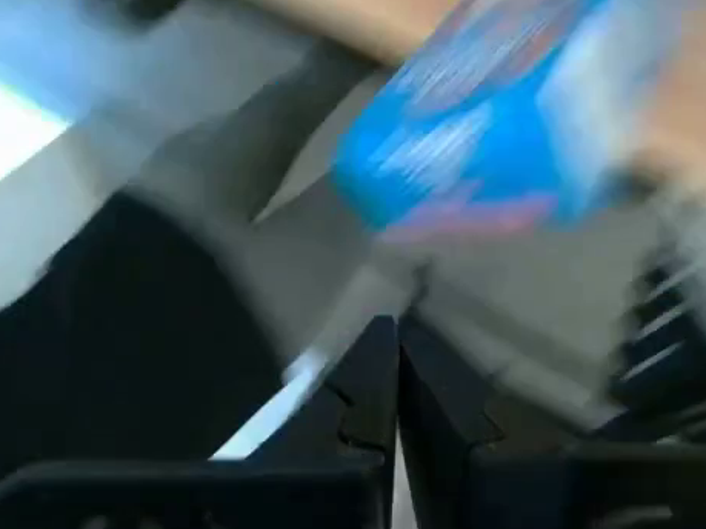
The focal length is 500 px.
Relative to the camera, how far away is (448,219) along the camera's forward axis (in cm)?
15.6

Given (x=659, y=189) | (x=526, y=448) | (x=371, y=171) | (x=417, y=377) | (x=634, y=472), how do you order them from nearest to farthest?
(x=634, y=472)
(x=526, y=448)
(x=417, y=377)
(x=371, y=171)
(x=659, y=189)

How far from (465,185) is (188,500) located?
0.124 meters

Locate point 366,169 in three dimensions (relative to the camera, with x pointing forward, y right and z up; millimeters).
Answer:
(157, 4, 30)

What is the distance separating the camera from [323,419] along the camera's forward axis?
6.6cm

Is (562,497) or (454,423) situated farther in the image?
(454,423)

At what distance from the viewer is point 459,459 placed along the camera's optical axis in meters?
0.063

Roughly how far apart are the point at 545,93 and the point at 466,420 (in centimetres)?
9.0

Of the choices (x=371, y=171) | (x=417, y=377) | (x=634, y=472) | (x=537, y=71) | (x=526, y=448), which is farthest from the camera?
(x=371, y=171)

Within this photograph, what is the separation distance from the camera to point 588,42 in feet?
0.428

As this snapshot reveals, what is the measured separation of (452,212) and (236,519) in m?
0.128

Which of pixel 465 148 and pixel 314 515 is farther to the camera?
pixel 465 148

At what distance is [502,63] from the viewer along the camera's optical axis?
0.135 m

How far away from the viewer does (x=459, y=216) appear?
0.153 meters

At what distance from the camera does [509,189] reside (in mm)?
140

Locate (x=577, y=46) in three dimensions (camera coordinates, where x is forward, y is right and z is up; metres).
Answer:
(0.127, 0.057, 0.056)

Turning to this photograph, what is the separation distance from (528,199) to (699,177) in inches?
5.65

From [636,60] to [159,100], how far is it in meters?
1.504

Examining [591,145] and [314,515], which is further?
[591,145]

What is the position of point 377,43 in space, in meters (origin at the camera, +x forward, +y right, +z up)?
(0.268, 0.013, 0.119)

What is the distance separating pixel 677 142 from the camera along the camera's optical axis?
22.4cm

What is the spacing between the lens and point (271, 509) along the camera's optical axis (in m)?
0.037

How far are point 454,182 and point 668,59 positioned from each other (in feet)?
0.420
